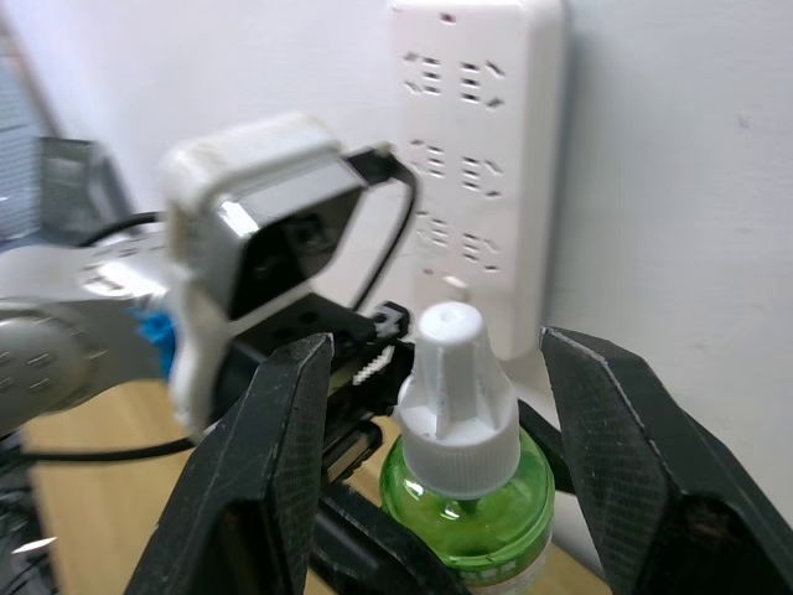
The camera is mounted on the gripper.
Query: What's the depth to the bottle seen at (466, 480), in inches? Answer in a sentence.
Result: The distance between the lens and the bottle seen at (466, 480) is 4.5 in.
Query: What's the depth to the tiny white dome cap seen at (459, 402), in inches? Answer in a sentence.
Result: The distance between the lens and the tiny white dome cap seen at (459, 402) is 4.3 in.
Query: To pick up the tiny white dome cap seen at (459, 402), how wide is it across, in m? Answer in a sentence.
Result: In reality, the tiny white dome cap seen at (459, 402) is 0.029 m wide.
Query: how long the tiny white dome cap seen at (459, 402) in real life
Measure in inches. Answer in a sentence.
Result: From one end to the other, the tiny white dome cap seen at (459, 402) is roughly 1.9 in.
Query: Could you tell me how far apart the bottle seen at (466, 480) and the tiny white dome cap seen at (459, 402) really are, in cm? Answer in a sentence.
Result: Between the bottle seen at (466, 480) and the tiny white dome cap seen at (459, 402), the distance is 2.1 cm.
